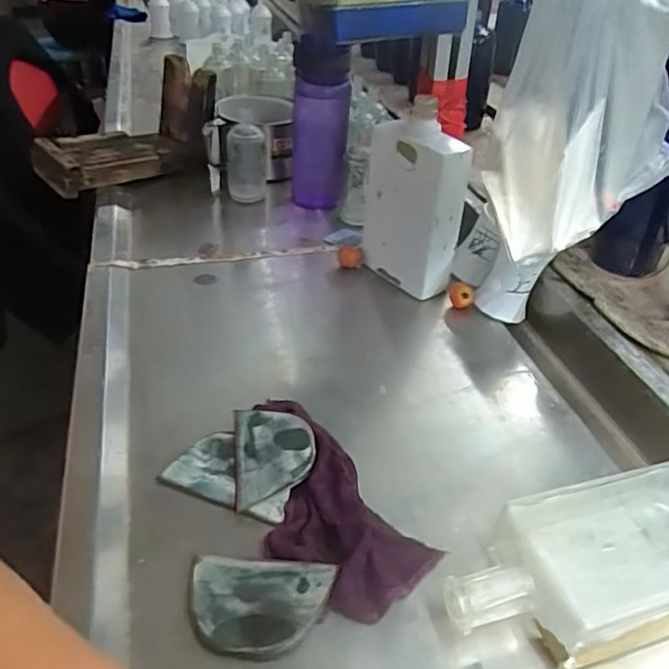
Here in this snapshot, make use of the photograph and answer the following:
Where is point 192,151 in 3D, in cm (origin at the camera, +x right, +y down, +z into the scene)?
(-21.2, -27.4, 89.1)

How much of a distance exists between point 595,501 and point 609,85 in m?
0.30

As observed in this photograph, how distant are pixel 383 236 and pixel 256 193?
0.812ft

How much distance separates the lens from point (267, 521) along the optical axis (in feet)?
1.42

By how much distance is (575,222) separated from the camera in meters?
0.48

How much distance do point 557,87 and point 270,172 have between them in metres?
0.55

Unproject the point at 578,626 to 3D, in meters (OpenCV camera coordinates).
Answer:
(0.137, 0.163, 0.345)

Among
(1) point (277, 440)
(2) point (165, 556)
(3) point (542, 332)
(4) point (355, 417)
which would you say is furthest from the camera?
(3) point (542, 332)

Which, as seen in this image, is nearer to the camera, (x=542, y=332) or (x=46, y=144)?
(x=542, y=332)

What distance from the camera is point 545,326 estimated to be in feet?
2.19

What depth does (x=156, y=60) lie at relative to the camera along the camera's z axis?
131.2cm

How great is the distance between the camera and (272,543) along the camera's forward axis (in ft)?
1.35

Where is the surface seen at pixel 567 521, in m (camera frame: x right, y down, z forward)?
(0.150, 0.119, 0.391)

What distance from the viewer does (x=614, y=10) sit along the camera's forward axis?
38.2 cm

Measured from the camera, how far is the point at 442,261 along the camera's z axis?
640mm

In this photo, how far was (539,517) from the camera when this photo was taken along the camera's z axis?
393mm

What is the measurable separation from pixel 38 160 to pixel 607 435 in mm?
794

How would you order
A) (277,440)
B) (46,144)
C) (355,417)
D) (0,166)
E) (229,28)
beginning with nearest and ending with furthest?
(277,440)
(355,417)
(46,144)
(0,166)
(229,28)

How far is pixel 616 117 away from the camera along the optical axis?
17.75 inches

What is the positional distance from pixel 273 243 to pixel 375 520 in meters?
0.43

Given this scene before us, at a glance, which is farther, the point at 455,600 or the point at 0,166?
the point at 0,166

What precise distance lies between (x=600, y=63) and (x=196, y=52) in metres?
1.01

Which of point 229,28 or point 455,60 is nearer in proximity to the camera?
point 455,60
